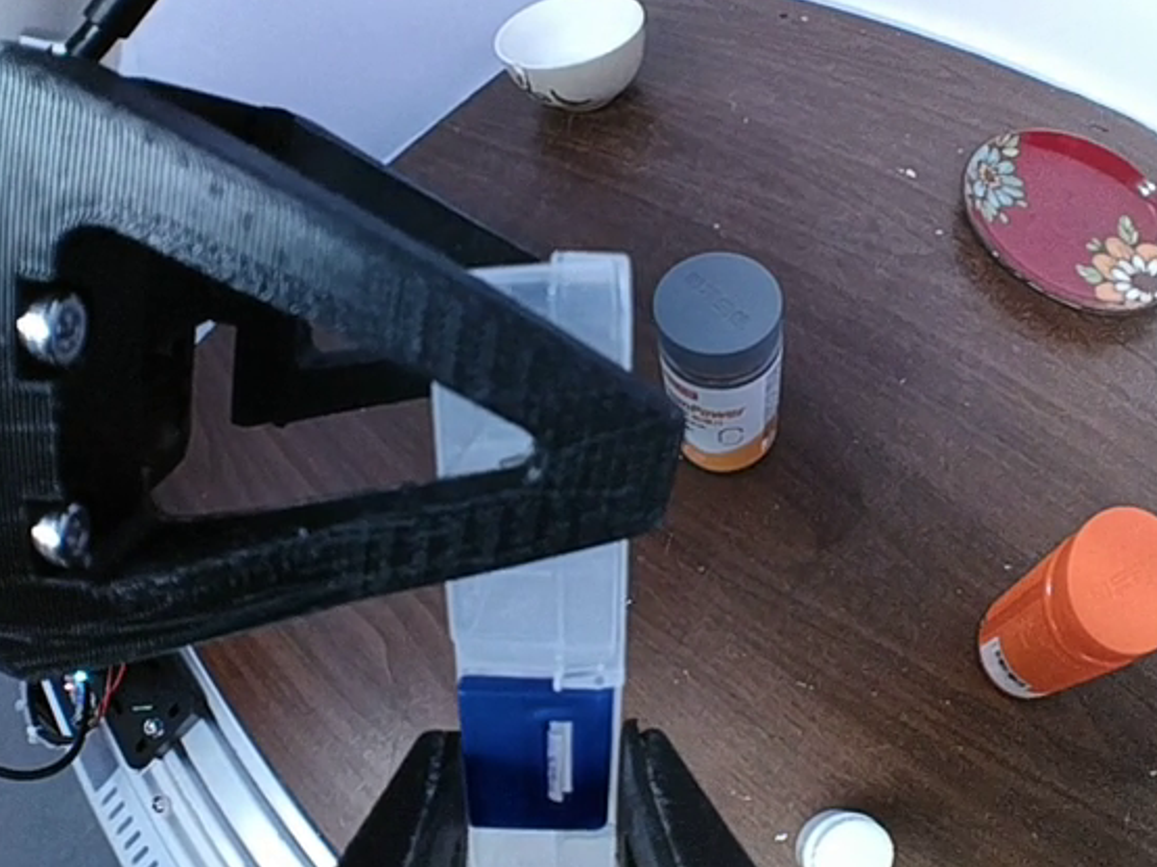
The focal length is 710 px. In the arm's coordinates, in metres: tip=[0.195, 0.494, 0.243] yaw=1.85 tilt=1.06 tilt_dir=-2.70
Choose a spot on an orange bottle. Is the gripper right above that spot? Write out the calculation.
Orange bottle: at (1101, 604)
Spot straight below the gripper: (541, 760)
Error right in the picture ~ 0.153 m
Error up in the picture ~ 0.028 m
Picture right, in the arm's axes = (cos(yaw), sin(yaw)) = (cos(1.85), sin(1.85)) = (-0.276, 0.961)
Picture up, in the arm's axes = (-sin(yaw), cos(yaw)) = (-0.961, -0.276)
Move = error right * picture right + error up * picture up = 0.153 * (-0.276, 0.961) + 0.028 * (-0.961, -0.276) = (-0.069, 0.139) m
New position = tip + move = (0.195, 0.494) + (-0.069, 0.139) = (0.126, 0.633) m
Length of the move = sqrt((-0.069)**2 + 0.139**2) = 0.155 m
Lined up (within 0.02 m)? 0.155 >= 0.02, so no
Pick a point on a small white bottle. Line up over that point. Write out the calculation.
Small white bottle: at (846, 851)
Spot straight below the gripper: (541, 760)
Error right in the picture ~ 0.061 m
Error up in the picture ~ -0.032 m
Picture right, in the arm's axes = (cos(yaw), sin(yaw)) = (cos(1.85), sin(1.85)) = (-0.276, 0.961)
Picture up, in the arm's axes = (-sin(yaw), cos(yaw)) = (-0.961, -0.276)
Move = error right * picture right + error up * picture up = 0.061 * (-0.276, 0.961) + (-0.032) * (-0.961, -0.276) = (0.014, 0.067) m
New position = tip + move = (0.195, 0.494) + (0.014, 0.067) = (0.209, 0.561) m
Length of the move = sqrt(0.014**2 + 0.067**2) = 0.068 m
Lined up before moving (within 0.02 m)? 0.068 >= 0.02, so no
